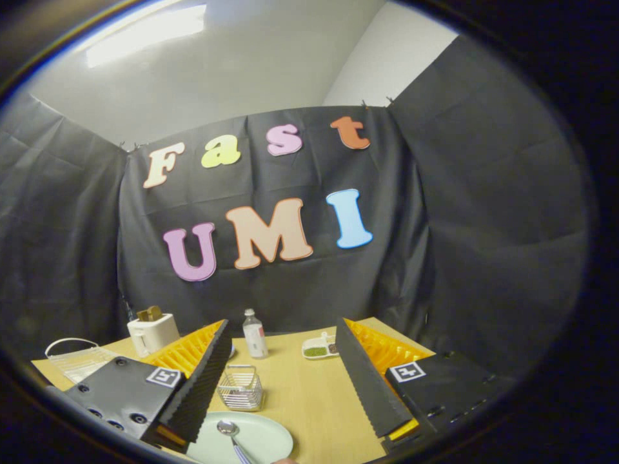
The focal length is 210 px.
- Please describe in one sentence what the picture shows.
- A two-jawed gripper with yellow inner surfaces is positioned over a table holding a toaster, a bottle, a small wire basket, a dish, and a plate with a spoon, in front of dark curtains decorated with colorful letters.
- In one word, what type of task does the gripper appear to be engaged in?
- Tabletop
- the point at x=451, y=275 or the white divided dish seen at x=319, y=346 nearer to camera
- The white divided dish seen at x=319, y=346.
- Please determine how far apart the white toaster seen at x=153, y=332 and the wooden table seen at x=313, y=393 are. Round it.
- 0.53 m.
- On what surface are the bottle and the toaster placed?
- A light wooden table
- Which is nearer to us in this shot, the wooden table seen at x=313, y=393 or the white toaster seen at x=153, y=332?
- The wooden table.
